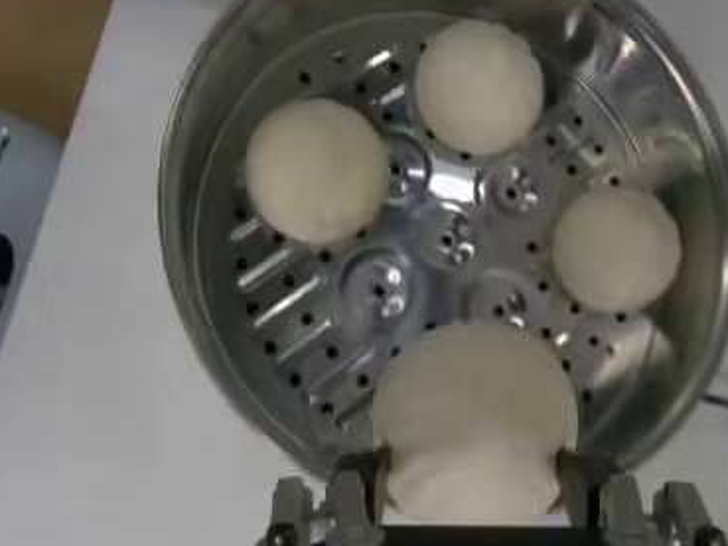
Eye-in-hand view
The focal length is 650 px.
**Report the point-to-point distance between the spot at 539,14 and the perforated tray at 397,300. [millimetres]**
~189mm

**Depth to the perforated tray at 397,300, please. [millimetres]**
~374mm

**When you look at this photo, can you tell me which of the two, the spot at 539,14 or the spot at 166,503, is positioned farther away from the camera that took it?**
The spot at 166,503

